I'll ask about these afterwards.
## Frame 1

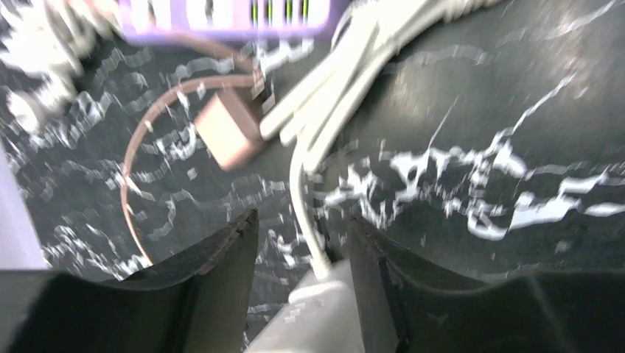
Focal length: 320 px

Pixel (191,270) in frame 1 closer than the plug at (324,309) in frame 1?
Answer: Yep.
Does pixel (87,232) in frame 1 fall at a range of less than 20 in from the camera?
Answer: Yep.
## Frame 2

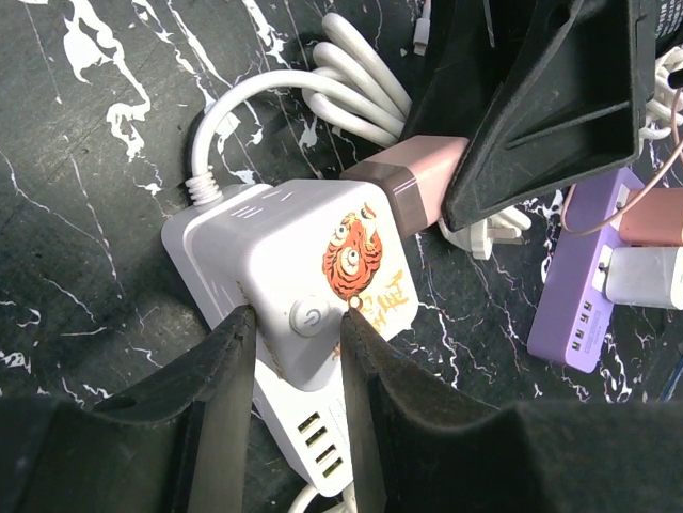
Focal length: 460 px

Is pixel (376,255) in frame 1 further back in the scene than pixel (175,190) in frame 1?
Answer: Nope.
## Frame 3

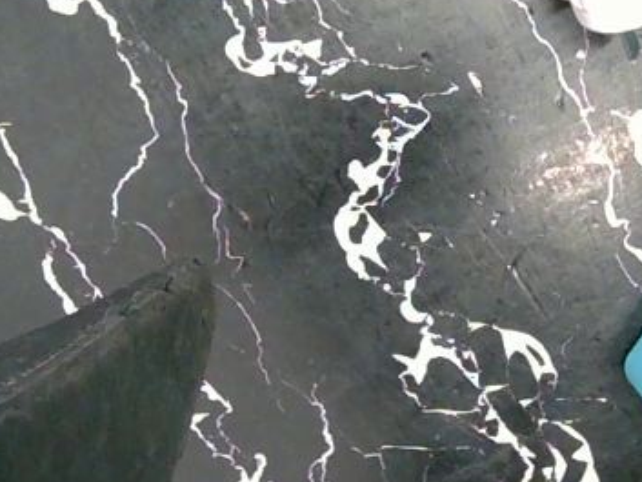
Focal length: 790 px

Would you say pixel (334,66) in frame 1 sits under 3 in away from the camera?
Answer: Nope.
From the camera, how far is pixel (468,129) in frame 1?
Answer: About 6.8 in.
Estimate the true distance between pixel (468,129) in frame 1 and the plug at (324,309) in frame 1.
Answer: They're about 4.9 in apart.
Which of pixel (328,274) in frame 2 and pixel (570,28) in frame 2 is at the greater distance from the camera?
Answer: Farther: pixel (570,28) in frame 2
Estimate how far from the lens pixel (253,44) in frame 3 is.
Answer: It's about 10.4 in away.
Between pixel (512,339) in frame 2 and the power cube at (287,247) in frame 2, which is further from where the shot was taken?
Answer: The farther one is pixel (512,339) in frame 2.
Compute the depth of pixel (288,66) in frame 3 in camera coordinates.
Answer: It's 10.4 in away.
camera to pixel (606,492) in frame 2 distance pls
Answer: I'd estimate 1.2 in.
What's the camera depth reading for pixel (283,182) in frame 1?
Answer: It's 9.0 in away.
